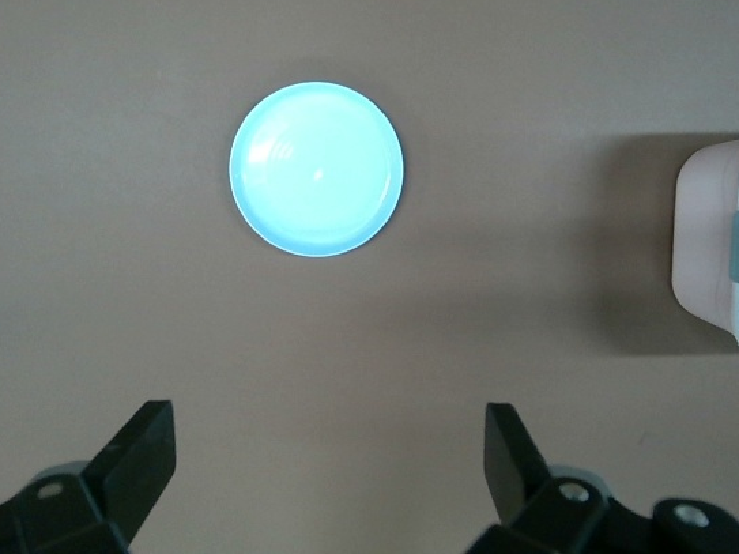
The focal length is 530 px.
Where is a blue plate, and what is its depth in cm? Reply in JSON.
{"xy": [317, 155], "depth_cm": 57.5}
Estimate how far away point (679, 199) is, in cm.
58.3
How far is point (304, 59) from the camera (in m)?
0.571
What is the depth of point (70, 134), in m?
0.569
